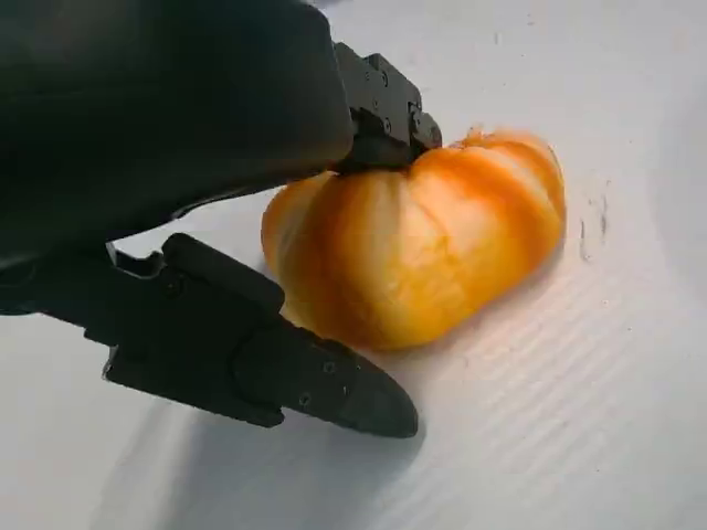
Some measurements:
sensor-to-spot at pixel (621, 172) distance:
168 mm
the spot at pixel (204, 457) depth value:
153 mm
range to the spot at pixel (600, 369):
123 mm
